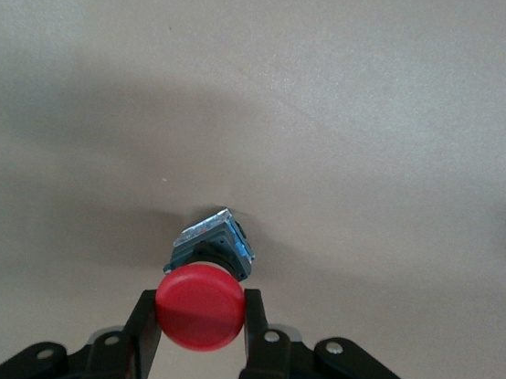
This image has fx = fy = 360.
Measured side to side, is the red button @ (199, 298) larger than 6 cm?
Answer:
no
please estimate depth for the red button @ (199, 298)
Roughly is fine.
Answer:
Maybe 14 cm.
